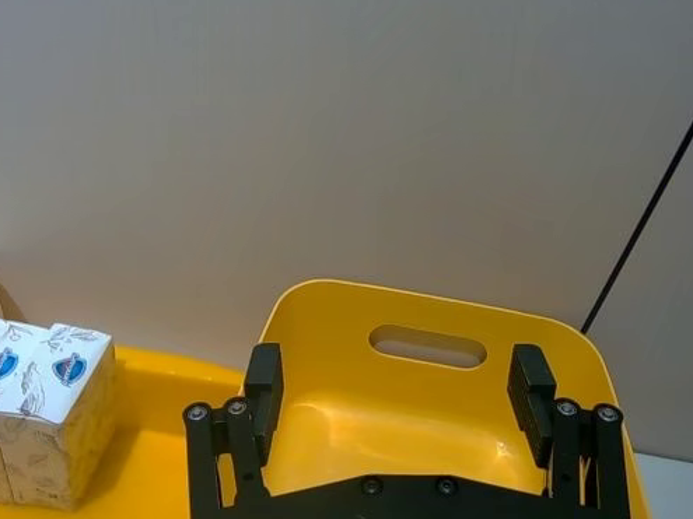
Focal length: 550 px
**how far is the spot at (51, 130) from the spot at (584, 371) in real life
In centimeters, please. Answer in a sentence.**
The vector from the spot at (584, 371) to the spot at (51, 130) has a length of 35.0 cm.

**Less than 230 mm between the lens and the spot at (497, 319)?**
No.

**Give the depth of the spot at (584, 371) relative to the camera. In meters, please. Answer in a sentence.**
In camera coordinates, the spot at (584, 371) has a depth of 0.340 m.

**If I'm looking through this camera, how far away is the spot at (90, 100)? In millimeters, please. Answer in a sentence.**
The spot at (90, 100) has a depth from the camera of 300 mm.

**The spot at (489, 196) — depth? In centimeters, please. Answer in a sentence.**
The distance from the camera to the spot at (489, 196) is 29.8 cm.

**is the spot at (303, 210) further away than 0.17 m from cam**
Yes.

